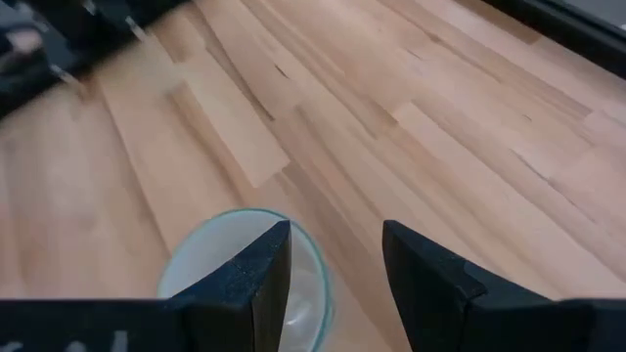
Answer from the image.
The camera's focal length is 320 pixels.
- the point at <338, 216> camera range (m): 0.259
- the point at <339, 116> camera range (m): 0.299
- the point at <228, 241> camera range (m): 0.165
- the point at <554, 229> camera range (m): 0.220
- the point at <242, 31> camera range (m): 0.381
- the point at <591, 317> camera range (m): 0.037
